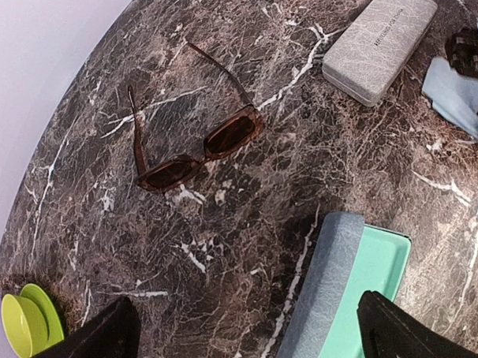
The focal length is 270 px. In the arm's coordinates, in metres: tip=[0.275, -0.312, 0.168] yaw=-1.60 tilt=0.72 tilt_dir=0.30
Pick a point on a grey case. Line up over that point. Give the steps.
Grey case: pixel (368, 56)
Going straight down, the gripper lands at: (295, 268)
Gap right in the picture ≈ 0.090 m
Gap up in the picture ≈ 0.188 m
Picture right, in the arm's axes = (cos(yaw), sin(yaw)) = (cos(-1.60), sin(-1.60)) = (-0.029, -1.000)
Picture up, in the arm's axes = (-sin(yaw), cos(yaw)) = (1.000, -0.029)
Move = gap right × picture right + gap up × picture up = 0.090 × (-0.029, -1.000) + 0.188 × (1.000, -0.029) = (0.185, -0.095) m
Goal = tip + move = (0.275, -0.312) + (0.185, -0.095) = (0.460, -0.407) m
Distance to move = √(0.185² + (-0.095)²) = 0.208 m
Lined up already (within 0.02 m)? 0.208 ≥ 0.02, so no
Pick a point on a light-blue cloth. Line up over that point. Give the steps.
Light-blue cloth: pixel (457, 95)
Going straight down, the gripper lands at: (295, 268)
Gap right in the picture ≈ 0.190 m
Gap up in the picture ≈ 0.154 m
Picture right, in the arm's axes = (cos(yaw), sin(yaw)) = (cos(-1.60), sin(-1.60)) = (-0.029, -1.000)
Picture up, in the arm's axes = (-sin(yaw), cos(yaw)) = (1.000, -0.029)
Move = gap right × picture right + gap up × picture up = 0.190 × (-0.029, -1.000) + 0.154 × (1.000, -0.029) = (0.148, -0.194) m
Goal = tip + move = (0.275, -0.312) + (0.148, -0.194) = (0.423, -0.506) m
Distance to move = √(0.148² + (-0.194)²) = 0.244 m
Lined up already (within 0.02 m)? 0.244 ≥ 0.02, so no
